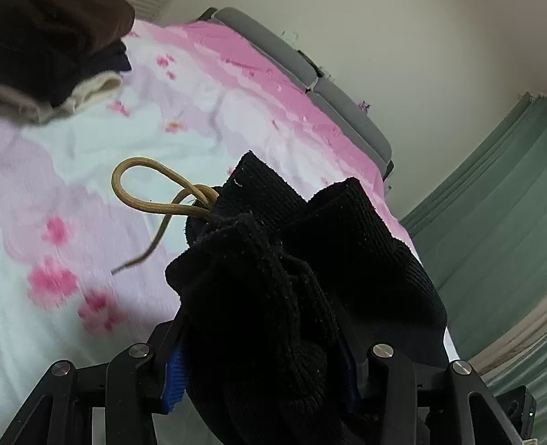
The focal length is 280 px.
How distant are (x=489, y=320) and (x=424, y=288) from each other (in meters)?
1.916

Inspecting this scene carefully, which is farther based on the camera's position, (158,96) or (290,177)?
(290,177)

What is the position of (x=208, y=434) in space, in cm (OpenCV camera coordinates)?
(-5.3, 18.0, 18.2)

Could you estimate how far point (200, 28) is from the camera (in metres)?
1.194

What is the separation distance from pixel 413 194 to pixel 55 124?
2.832 m

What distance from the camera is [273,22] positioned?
181.0 centimetres

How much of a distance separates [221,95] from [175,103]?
0.604ft

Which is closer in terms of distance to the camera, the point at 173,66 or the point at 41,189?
the point at 41,189

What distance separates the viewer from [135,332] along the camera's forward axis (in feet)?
0.657

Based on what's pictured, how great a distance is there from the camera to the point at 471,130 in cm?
211.9

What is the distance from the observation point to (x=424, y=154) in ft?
7.604

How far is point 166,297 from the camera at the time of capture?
0.831ft

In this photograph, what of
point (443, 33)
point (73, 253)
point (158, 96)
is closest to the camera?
point (73, 253)

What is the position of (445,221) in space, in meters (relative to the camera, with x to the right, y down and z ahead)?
(1.497, -0.017, 2.091)

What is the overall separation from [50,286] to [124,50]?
0.444 m

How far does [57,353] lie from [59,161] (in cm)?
22.9

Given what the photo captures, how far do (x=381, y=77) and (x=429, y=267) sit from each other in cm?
163.3

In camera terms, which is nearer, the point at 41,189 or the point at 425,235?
the point at 41,189

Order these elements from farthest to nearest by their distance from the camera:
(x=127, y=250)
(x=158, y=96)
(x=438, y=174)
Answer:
(x=438, y=174), (x=158, y=96), (x=127, y=250)

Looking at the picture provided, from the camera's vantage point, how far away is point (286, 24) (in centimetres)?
181.9

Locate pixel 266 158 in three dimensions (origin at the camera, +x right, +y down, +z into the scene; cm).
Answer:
(-1.4, -14.5, 62.5)

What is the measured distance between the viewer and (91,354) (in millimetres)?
157

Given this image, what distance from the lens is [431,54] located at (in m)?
1.852
